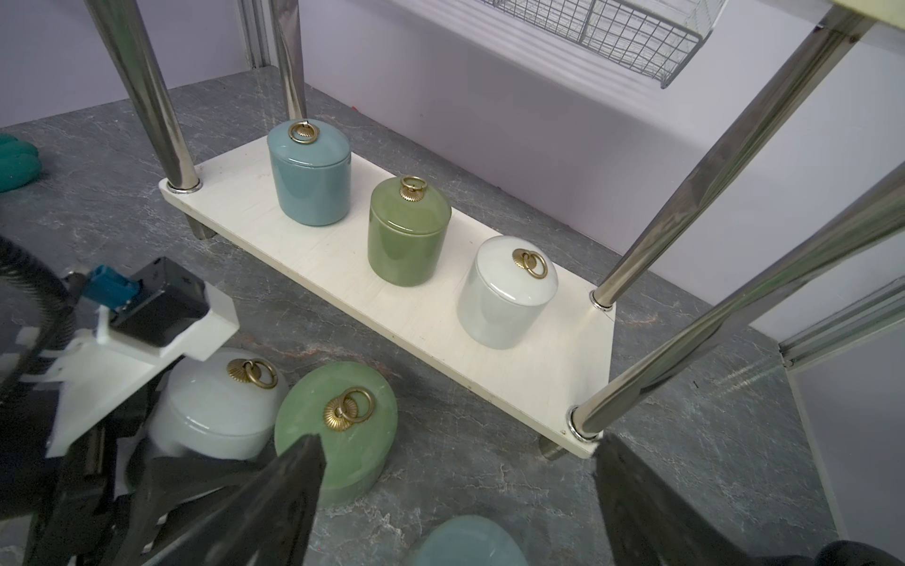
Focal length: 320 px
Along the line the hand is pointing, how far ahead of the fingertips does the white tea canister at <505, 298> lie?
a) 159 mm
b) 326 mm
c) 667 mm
a) 159 mm

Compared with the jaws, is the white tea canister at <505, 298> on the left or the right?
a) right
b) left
a) right

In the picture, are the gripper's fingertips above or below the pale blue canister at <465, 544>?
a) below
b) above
b) above

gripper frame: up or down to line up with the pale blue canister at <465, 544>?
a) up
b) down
b) down

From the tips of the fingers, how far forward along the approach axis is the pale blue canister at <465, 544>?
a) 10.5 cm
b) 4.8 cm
b) 4.8 cm

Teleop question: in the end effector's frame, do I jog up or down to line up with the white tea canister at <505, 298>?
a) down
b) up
a) down

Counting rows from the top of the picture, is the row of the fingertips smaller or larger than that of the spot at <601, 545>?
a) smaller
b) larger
a) smaller

